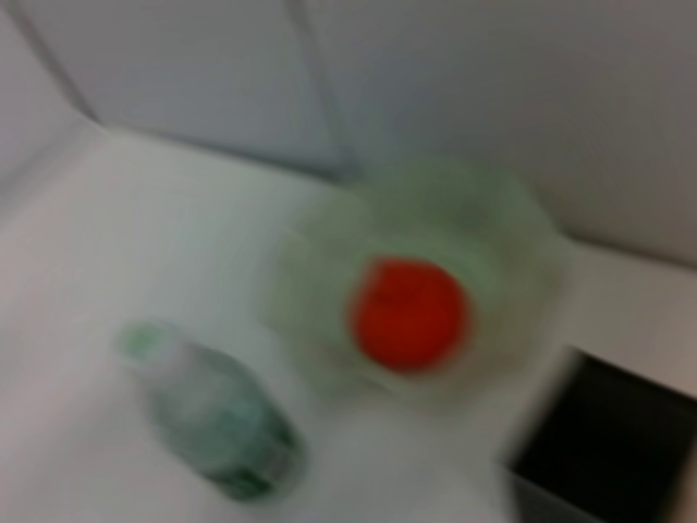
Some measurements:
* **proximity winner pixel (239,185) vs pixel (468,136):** pixel (468,136)
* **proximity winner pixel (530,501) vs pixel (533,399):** pixel (530,501)
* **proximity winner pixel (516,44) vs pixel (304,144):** pixel (516,44)
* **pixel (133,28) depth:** 24 in
